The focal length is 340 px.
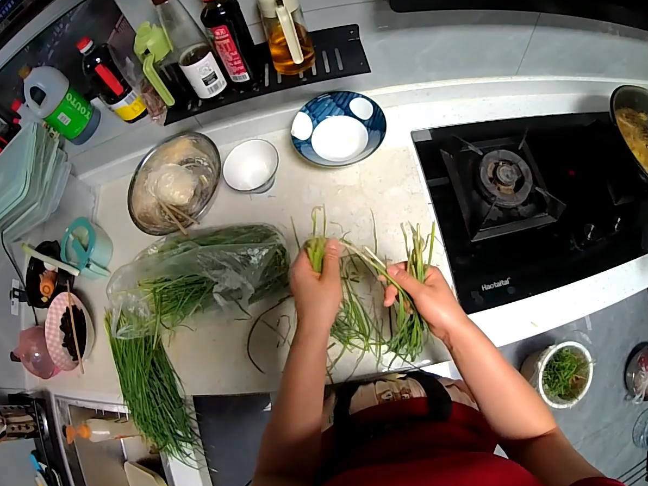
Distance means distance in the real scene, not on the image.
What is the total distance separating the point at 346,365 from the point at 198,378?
32.5 cm

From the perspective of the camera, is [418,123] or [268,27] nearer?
[268,27]

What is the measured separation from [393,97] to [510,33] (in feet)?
1.08

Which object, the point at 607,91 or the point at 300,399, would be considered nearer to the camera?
the point at 300,399

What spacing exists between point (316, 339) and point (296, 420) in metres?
0.10

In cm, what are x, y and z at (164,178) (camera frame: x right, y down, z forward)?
(-38.9, -15.2, 73.8)

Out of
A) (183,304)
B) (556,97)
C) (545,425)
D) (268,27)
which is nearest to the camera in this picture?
(545,425)

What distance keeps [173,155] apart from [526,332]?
0.97 metres

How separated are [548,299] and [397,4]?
0.64 metres

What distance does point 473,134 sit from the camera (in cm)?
72.3

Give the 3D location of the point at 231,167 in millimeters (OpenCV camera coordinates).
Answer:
(-210, -168, 725)

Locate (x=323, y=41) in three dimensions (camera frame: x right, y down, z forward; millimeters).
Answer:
(-7, -386, 561)

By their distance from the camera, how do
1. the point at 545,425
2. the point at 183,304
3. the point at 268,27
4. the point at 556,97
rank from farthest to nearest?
the point at 556,97, the point at 183,304, the point at 268,27, the point at 545,425

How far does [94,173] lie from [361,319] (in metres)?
0.84

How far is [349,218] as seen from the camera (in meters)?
0.71

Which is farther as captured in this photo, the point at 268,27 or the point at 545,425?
the point at 268,27

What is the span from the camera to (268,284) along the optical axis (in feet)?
2.10

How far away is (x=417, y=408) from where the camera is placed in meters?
0.43

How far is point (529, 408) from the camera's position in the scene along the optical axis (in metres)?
0.33

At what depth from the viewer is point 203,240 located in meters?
0.65

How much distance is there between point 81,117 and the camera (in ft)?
2.14

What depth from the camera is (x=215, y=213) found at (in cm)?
75.9

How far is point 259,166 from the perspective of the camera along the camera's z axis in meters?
0.73
